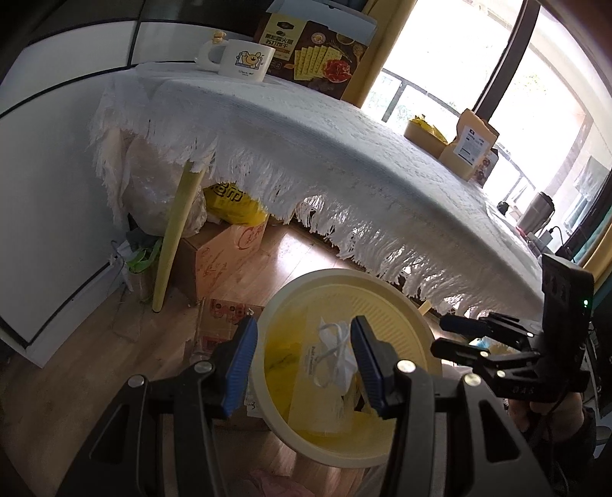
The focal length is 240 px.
1. Could you estimate how far pixel (x=408, y=147) is from the camera?
About 41.5 centimetres from the camera.
2. Could you estimate how far pixel (x=271, y=106) is from the camera?
About 22.6 centimetres from the camera.
3. Could you estimate how far pixel (x=208, y=159) is from the camera?
About 26.5 centimetres from the camera.
4. Could you estimate how far pixel (x=251, y=273) is from the camera?
About 98.7 centimetres from the camera.
5. Could you estimate how far pixel (x=404, y=140) is from the camera?
About 48.0 centimetres from the camera.
6. Could you estimate how far pixel (x=206, y=78) is from the camera?
About 26.4 centimetres from the camera.
